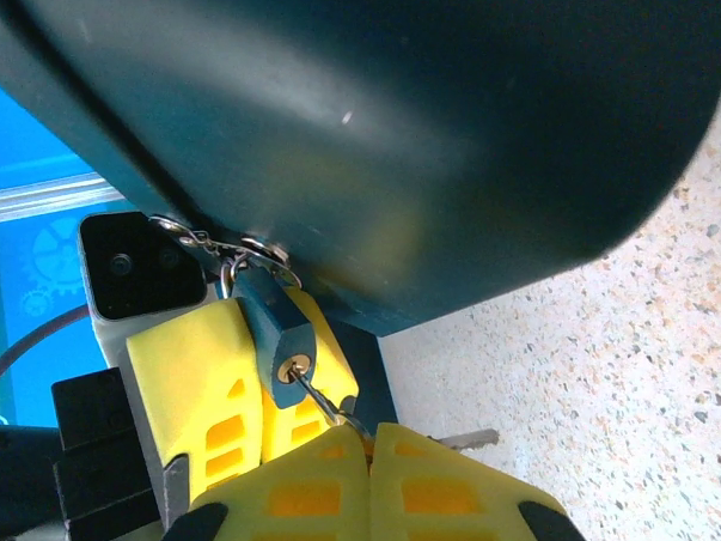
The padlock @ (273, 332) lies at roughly 3.8 inches from the camera.
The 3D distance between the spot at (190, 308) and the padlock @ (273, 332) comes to 4.2 inches.
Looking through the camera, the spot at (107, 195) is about 32.9 inches away.
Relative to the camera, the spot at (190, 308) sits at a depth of 7.5 inches.
